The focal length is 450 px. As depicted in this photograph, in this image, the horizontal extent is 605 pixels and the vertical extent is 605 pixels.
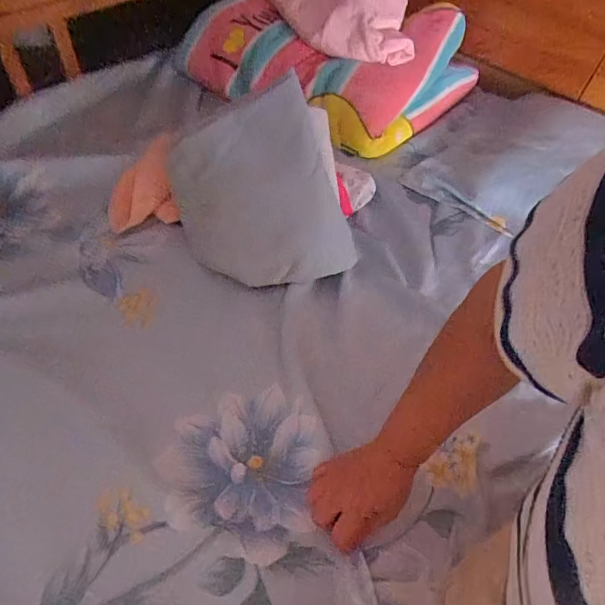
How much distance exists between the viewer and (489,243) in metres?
0.77

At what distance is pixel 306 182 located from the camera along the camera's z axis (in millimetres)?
671

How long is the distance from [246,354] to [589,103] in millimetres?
842

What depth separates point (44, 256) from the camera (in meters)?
0.69

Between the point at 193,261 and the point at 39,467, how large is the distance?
0.34 meters

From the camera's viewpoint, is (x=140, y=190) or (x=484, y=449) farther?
(x=140, y=190)

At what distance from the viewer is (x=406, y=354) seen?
65.3 centimetres

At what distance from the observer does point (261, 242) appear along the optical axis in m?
0.68

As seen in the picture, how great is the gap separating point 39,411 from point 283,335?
0.32m

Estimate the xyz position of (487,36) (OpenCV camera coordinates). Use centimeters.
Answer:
(39.5, -56.8, 95.9)

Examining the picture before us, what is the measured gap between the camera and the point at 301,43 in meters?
0.89

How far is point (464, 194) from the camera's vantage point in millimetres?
832

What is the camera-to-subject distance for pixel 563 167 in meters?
0.81

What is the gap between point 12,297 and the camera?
0.63 metres

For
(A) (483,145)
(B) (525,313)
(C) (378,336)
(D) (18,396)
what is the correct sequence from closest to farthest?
(B) (525,313) → (D) (18,396) → (C) (378,336) → (A) (483,145)

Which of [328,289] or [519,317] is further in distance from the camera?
[328,289]

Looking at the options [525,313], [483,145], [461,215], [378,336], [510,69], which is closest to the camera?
[525,313]

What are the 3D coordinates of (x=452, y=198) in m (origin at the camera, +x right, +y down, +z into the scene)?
(0.278, -0.191, 0.829)

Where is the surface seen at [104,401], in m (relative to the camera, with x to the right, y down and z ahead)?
(-0.245, 0.123, 0.555)

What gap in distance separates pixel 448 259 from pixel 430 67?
1.406ft

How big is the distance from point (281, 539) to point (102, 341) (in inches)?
13.66

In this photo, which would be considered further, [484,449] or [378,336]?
[378,336]

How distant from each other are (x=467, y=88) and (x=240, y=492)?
36.09 inches
